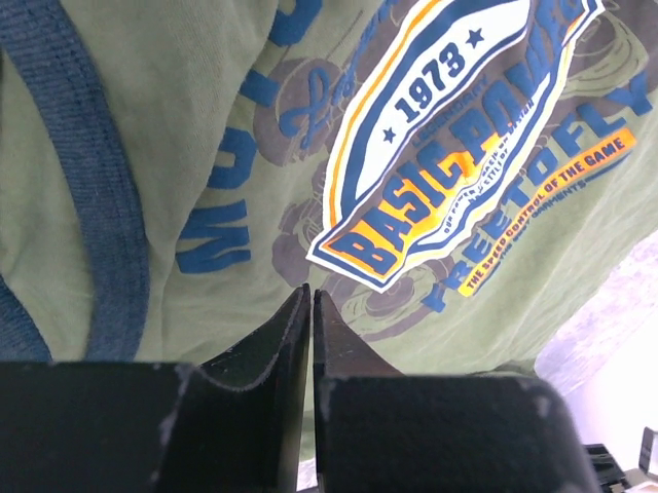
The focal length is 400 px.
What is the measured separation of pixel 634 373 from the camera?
2.209ft

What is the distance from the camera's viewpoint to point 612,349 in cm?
66.0

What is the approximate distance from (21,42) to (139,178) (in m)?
0.036

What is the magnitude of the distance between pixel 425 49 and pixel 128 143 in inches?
4.38

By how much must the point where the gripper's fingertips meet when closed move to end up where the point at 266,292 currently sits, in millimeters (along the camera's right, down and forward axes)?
(-21, 1, 30)

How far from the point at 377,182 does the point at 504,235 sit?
12.5 cm

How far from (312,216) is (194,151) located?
0.252 feet

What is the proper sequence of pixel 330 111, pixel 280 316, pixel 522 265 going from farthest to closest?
pixel 522 265 → pixel 330 111 → pixel 280 316

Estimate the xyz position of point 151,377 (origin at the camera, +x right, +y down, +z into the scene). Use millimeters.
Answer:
(-15, 11, 34)

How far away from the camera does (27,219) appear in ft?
0.366

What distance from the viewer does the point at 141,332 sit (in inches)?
5.53

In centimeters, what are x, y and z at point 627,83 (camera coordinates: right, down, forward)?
(15.9, -8.8, 21.0)

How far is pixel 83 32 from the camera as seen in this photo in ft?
0.278

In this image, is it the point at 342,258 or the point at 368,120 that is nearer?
the point at 368,120

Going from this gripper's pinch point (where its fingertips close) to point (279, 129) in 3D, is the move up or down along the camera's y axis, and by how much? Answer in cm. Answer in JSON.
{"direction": "up", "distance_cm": 5.3}

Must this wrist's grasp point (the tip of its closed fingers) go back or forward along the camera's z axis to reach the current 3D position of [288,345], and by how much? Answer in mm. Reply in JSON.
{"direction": "back", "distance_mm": 58}

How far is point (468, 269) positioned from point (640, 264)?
13.46 inches

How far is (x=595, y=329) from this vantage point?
1.729 feet

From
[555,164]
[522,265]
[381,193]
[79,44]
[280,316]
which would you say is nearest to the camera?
[79,44]

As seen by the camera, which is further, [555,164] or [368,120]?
[555,164]

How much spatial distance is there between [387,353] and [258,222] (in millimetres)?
167

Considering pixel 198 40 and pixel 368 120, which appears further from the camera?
pixel 368 120

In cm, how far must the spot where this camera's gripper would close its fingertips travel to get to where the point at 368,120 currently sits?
7.2

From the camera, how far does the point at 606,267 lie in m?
0.403

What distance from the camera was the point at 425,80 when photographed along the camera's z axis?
0.158 metres

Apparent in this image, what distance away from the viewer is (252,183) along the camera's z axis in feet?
0.430

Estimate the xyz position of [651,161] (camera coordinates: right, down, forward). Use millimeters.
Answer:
(257, -70, 316)
